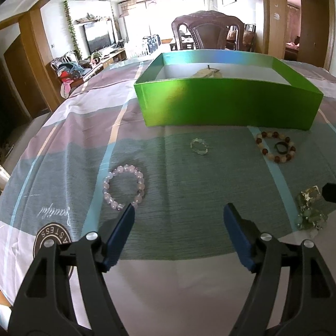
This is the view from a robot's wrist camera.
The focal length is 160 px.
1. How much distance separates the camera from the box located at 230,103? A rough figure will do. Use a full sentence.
The box located at 230,103 sits 0.18 metres from the camera.
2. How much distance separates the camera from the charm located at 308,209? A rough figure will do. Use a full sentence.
The charm located at 308,209 sits 0.12 metres from the camera.
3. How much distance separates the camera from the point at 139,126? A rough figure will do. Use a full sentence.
The point at 139,126 sits 0.24 metres from the camera.
